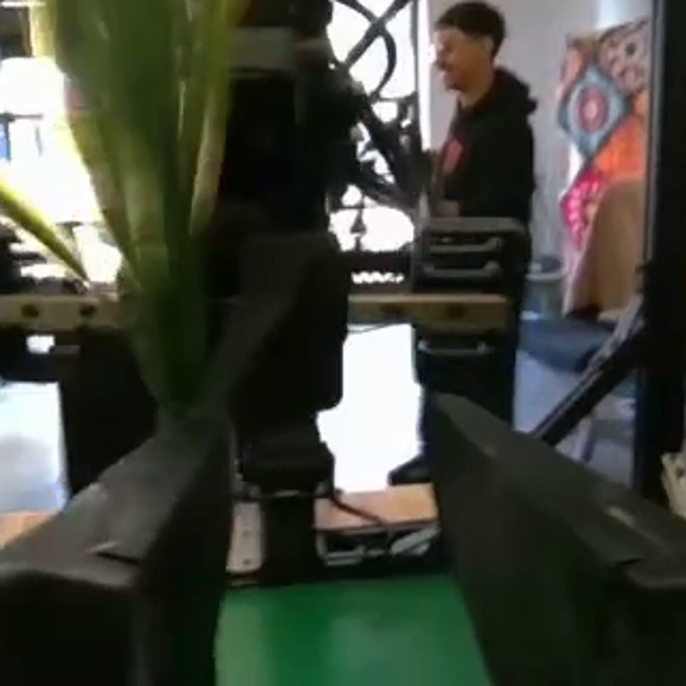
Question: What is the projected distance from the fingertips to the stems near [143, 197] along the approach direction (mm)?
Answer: Approximately 36 millimeters.

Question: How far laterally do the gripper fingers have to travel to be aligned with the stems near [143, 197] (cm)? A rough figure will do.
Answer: Left: 3 centimeters.

